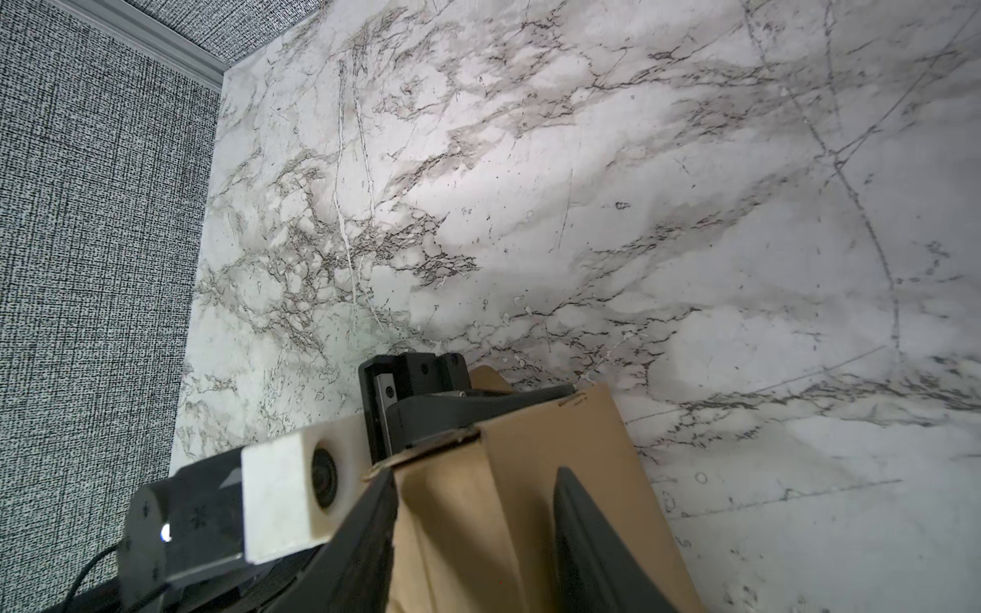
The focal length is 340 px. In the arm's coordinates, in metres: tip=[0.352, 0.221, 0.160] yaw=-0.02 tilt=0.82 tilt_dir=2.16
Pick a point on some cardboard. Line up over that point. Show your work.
Cardboard: at (475, 524)
Spot straight below the gripper: (480, 493)
Gap right in the image ≈ 0.003 m
Gap up in the image ≈ -0.004 m
Image right, in the arm's axes = (cos(yaw), sin(yaw)) = (cos(-0.02), sin(-0.02)) = (1.000, -0.020)
Image up, in the arm's axes = (-sin(yaw), cos(yaw)) = (0.020, 1.000)
Move = gap right · image right + gap up · image up = 0.003 · (1.000, -0.020) + (-0.004) · (0.020, 1.000) = (0.003, -0.004) m
New position = tip + move = (0.352, 0.221) + (0.003, -0.004) = (0.355, 0.217) m
Distance to move = √(0.003² + (-0.004)²) = 0.005 m
Lined up before moving (within 0.02 m)? 0.005 < 0.02, so yes
